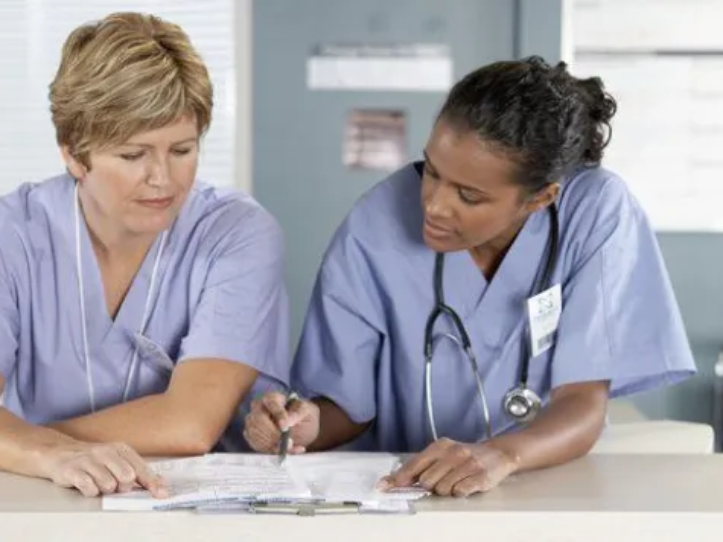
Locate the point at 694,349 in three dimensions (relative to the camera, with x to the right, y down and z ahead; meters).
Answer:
(1.08, 0.26, 4.89)

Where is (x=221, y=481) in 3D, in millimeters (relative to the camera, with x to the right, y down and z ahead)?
(-142, 214, 1511)

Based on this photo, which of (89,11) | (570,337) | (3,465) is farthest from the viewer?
(89,11)

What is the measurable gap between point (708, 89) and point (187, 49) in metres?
3.26

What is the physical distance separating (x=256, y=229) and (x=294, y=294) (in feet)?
9.72

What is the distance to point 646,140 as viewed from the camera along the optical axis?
4811 mm

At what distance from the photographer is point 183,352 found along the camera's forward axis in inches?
74.3

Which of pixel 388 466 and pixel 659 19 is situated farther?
pixel 659 19

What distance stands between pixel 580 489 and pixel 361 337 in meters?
0.53

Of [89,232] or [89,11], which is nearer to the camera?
[89,232]

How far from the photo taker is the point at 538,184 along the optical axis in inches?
72.9

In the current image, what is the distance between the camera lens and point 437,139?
1.82 meters

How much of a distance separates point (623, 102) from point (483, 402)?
302 centimetres

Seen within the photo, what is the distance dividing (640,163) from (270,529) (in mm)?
3599

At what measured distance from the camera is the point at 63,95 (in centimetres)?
178

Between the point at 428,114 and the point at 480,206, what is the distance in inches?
118

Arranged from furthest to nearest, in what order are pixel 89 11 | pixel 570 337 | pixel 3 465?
pixel 89 11 > pixel 570 337 > pixel 3 465

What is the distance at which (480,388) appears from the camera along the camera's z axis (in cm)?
192

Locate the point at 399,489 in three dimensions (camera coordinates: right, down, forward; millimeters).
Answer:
(38, 218, 1488)

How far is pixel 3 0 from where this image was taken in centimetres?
449

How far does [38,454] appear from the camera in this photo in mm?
1547

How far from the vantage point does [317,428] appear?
1885 millimetres

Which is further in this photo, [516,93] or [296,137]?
[296,137]
